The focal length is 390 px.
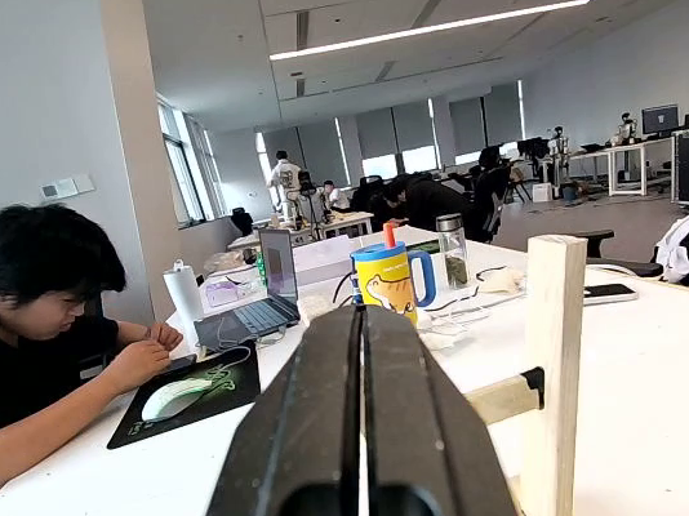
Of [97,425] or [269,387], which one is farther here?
[97,425]

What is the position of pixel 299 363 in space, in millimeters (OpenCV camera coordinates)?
(-8, 19, 69)

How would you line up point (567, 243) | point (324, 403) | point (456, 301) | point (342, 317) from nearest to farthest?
1. point (324, 403)
2. point (342, 317)
3. point (567, 243)
4. point (456, 301)

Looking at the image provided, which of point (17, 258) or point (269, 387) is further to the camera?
point (17, 258)

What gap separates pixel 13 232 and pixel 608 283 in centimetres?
100.5

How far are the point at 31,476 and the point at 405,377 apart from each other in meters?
0.649

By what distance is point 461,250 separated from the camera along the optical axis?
84.7 centimetres

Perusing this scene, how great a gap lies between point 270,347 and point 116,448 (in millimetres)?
281

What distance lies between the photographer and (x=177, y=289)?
932 mm

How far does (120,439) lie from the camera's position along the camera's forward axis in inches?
21.03

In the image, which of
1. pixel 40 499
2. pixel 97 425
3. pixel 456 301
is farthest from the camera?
pixel 456 301

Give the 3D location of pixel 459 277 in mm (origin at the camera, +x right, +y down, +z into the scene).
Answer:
(244, 43, 816)

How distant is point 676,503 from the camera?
26.6 centimetres

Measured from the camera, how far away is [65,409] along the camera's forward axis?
554 millimetres

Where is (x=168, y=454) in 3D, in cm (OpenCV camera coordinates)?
(-21.8, 24.4, 47.4)

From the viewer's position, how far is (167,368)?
0.709 m

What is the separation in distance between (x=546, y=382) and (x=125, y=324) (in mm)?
955

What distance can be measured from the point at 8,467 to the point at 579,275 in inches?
26.72

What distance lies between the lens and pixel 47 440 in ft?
1.729

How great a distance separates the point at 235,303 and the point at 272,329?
10.45 inches

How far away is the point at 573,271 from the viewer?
0.195m

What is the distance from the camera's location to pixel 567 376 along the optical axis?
202 mm

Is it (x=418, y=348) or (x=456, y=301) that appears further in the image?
(x=456, y=301)
